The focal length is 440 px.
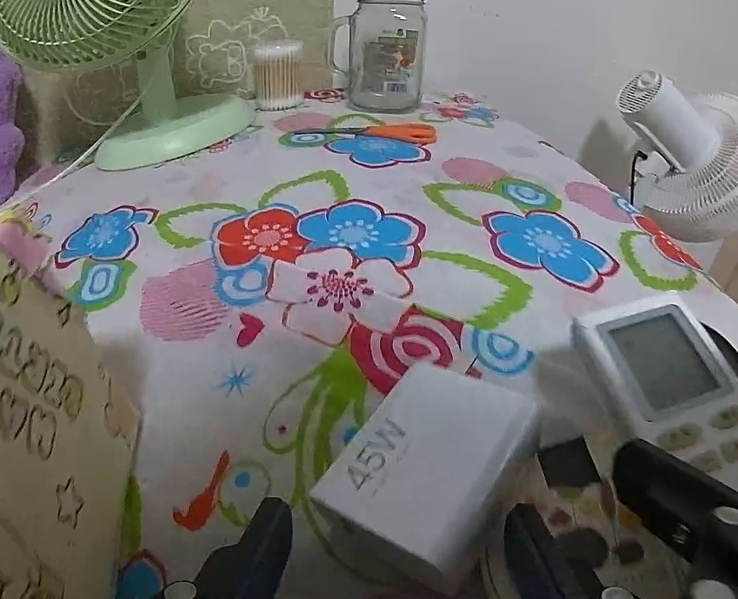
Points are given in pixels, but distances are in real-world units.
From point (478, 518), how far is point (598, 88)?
0.772 meters

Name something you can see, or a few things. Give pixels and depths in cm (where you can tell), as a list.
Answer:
- white fan [706,158]: 50.7 cm
- glass jar [386,50]

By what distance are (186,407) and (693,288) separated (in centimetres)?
29.4

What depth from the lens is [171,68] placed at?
1.235 ft

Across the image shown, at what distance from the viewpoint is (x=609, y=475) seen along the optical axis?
4.56 inches

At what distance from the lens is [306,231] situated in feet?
0.824

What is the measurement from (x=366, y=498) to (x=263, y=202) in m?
0.222

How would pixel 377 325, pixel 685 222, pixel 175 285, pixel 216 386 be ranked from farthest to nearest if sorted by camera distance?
pixel 685 222, pixel 175 285, pixel 377 325, pixel 216 386

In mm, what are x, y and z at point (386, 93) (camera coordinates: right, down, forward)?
(15, -215, 422)

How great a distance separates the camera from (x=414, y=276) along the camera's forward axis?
0.218 metres

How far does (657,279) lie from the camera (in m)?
0.234

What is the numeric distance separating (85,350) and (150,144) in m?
0.313

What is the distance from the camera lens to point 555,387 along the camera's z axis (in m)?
0.166

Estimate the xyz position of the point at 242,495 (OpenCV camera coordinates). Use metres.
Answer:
(-0.043, 0.063, 0.131)

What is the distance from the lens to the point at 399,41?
1.278ft

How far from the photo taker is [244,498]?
13.0 cm

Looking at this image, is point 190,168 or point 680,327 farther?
point 190,168

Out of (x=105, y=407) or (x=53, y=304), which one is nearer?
(x=53, y=304)
